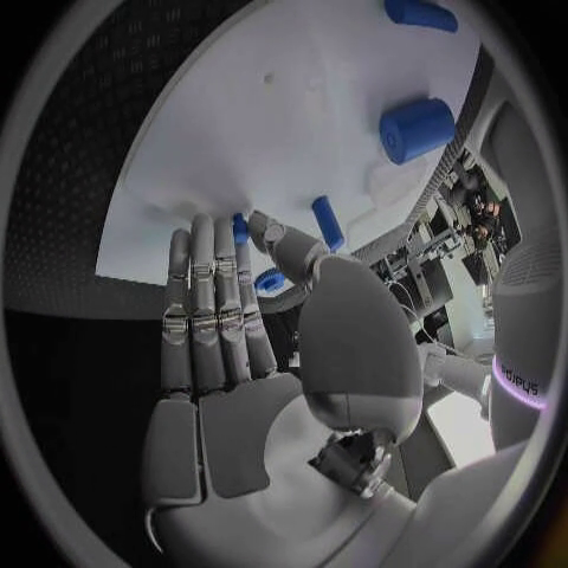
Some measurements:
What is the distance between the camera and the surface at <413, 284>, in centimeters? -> 112.1 cm or so.
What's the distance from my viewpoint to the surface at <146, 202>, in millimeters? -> 75 mm.
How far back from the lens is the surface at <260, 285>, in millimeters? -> 274 mm.
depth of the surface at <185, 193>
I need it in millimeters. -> Roughly 85 mm from the viewpoint.
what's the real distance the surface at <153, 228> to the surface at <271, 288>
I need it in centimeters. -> Just about 20.9 cm.
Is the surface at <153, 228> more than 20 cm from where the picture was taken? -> No.
